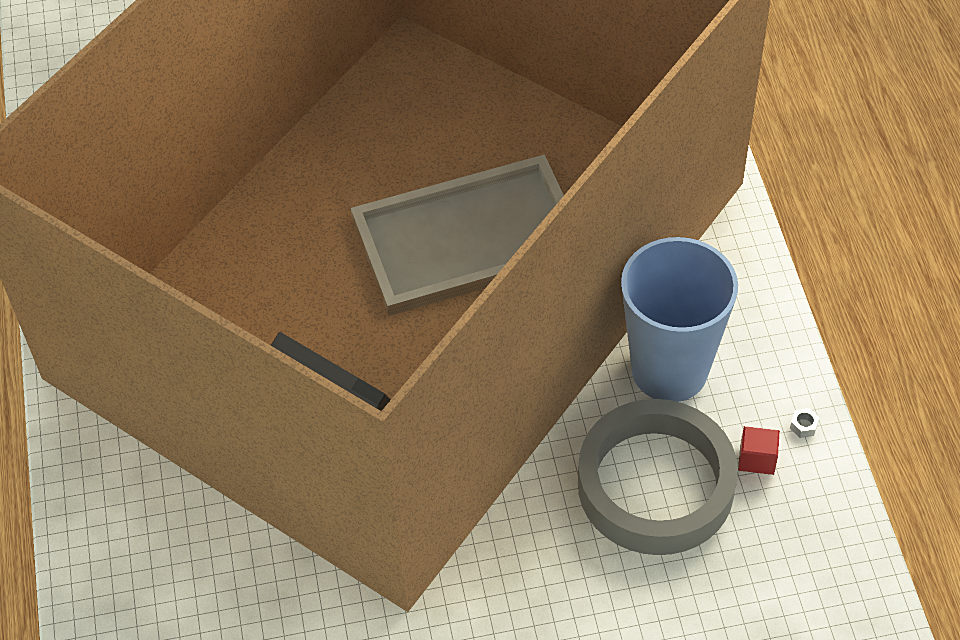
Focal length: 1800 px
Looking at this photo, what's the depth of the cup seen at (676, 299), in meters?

1.16

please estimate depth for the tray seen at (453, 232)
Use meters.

1.24

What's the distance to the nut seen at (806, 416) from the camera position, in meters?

1.15

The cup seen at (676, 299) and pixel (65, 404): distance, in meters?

0.40

